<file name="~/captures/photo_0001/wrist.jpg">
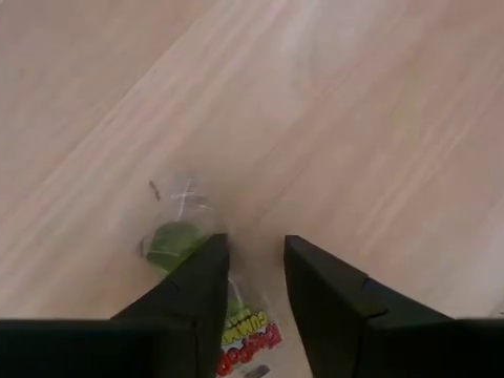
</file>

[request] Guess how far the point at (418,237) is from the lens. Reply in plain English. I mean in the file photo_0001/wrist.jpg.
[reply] I'd estimate 3.6in.
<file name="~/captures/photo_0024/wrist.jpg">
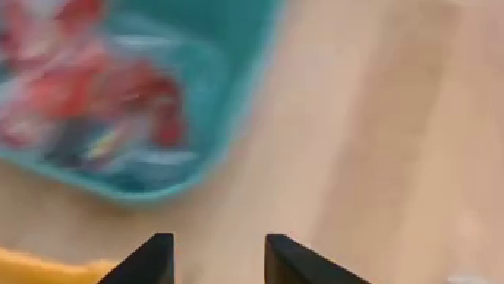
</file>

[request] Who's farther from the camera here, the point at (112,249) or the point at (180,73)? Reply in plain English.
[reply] The point at (180,73).
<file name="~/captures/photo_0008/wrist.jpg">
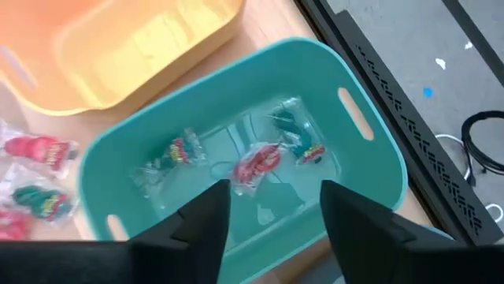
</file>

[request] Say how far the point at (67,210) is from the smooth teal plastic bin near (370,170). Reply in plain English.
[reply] approx 10.7in
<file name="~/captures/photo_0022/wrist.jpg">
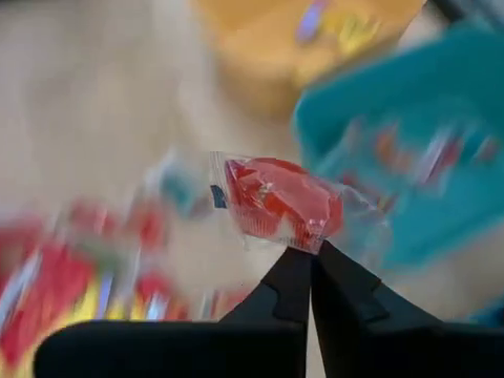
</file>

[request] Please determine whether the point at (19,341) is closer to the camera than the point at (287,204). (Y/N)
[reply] N
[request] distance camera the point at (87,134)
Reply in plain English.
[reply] The point at (87,134) sits about 13.1in away.
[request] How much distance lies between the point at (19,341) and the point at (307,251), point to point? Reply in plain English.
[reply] roughly 10.0in
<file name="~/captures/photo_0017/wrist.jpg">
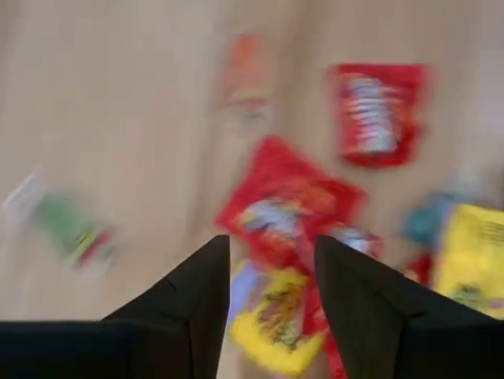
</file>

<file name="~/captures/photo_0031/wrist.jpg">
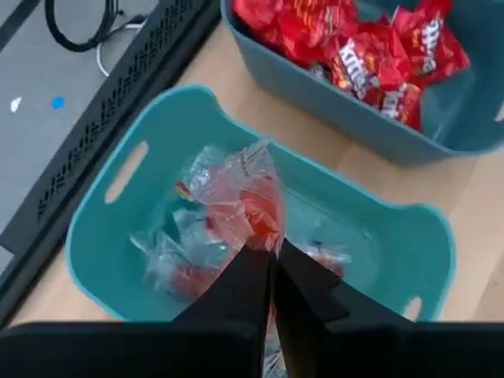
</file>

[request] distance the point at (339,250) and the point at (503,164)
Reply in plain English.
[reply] Roughly 5.9in.
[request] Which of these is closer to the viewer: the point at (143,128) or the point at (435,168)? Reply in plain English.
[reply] The point at (143,128), by the look of it.
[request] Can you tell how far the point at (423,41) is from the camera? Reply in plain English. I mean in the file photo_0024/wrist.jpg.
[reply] I'd estimate 13.1in.
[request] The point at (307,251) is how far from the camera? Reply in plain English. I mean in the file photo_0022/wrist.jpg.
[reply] Looks like 3.6in.
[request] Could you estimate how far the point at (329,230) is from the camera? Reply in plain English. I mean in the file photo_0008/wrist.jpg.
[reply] I'd estimate 3.8in.
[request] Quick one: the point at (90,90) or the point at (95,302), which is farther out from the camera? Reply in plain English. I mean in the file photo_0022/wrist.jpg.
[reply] Farther: the point at (90,90)
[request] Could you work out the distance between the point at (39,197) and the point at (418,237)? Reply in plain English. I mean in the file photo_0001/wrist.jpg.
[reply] They're about 3.8in apart.
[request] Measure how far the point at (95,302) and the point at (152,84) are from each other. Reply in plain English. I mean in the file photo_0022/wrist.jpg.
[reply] approx 8.4in
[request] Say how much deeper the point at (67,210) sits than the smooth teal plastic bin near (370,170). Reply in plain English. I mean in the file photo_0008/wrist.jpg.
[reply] The point at (67,210) is farther by 1.4in.
